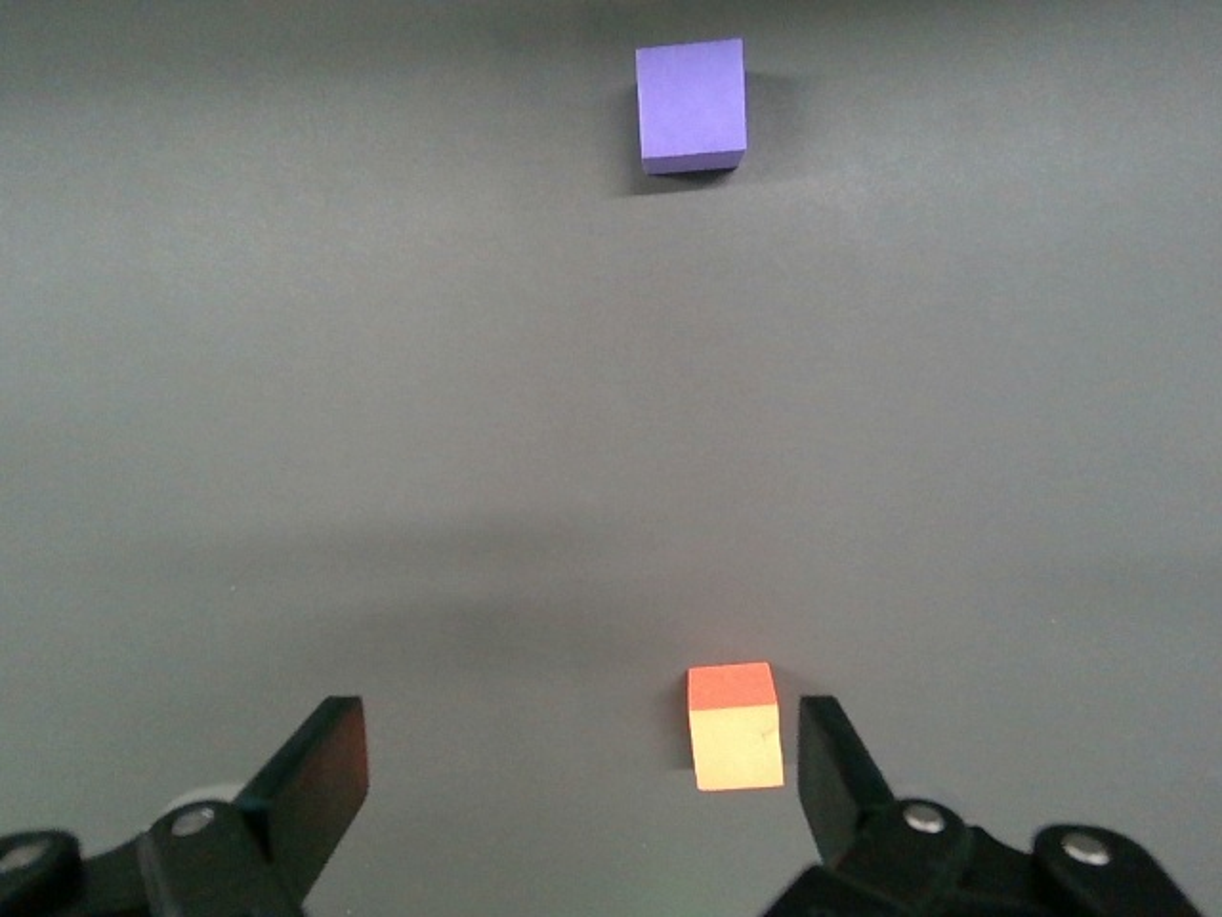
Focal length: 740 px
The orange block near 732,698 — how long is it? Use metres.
0.083 metres
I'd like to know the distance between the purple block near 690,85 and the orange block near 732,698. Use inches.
15.6 inches
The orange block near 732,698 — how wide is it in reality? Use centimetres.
5.8 centimetres
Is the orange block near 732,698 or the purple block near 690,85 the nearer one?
the purple block
